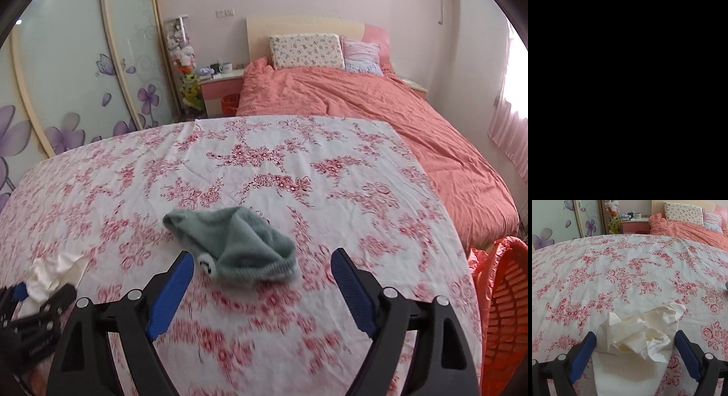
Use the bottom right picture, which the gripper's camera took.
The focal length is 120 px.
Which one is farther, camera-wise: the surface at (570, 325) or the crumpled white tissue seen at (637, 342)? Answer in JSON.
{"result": "surface at (570, 325)"}
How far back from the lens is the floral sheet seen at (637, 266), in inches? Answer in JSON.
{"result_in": 7.7}
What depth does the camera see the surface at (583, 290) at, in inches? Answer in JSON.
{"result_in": 6.6}
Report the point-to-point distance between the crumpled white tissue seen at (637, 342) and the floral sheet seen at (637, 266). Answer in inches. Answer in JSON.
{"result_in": 5.8}
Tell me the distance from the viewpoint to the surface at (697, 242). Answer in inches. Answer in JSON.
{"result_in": 10.8}
